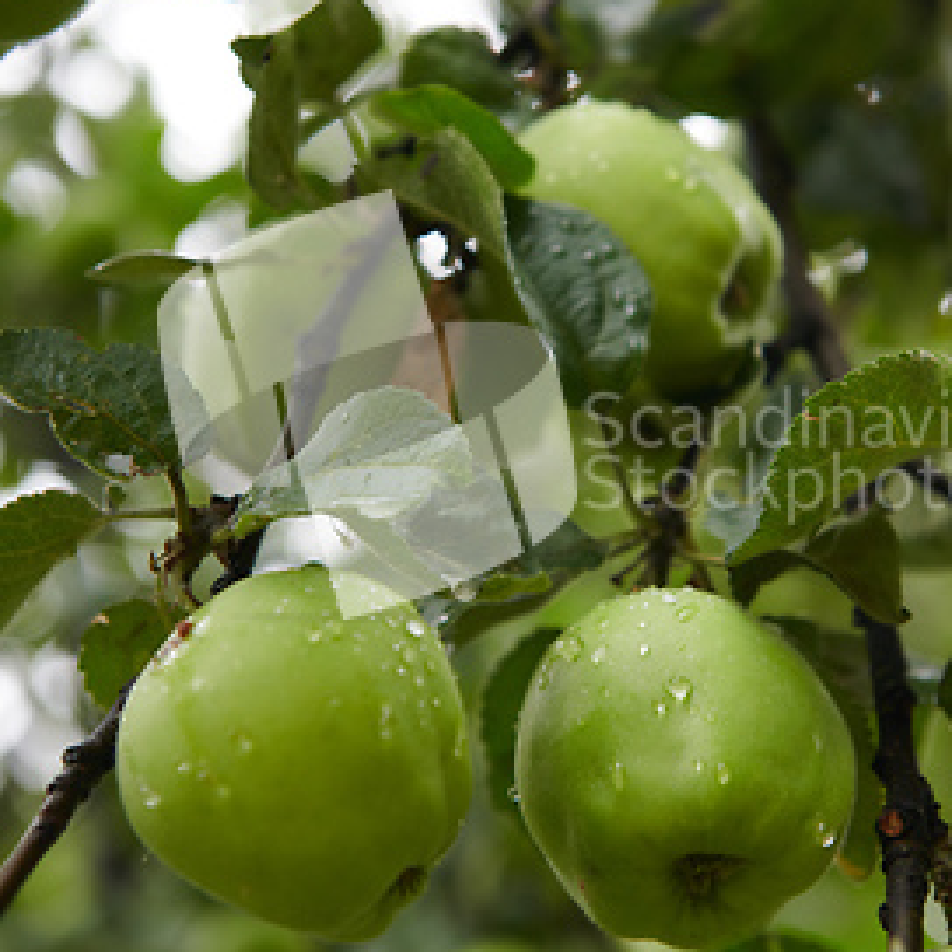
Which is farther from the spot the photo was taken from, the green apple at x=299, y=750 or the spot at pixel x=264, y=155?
spot at pixel x=264, y=155

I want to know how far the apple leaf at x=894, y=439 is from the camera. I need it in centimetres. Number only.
53.5

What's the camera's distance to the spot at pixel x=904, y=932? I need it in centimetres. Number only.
49.7

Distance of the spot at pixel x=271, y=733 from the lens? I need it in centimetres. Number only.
47.6

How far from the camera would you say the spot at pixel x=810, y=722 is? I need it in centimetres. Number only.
52.2

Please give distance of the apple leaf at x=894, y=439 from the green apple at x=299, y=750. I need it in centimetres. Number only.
14.5

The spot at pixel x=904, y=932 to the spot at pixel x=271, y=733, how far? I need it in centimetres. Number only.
13.0

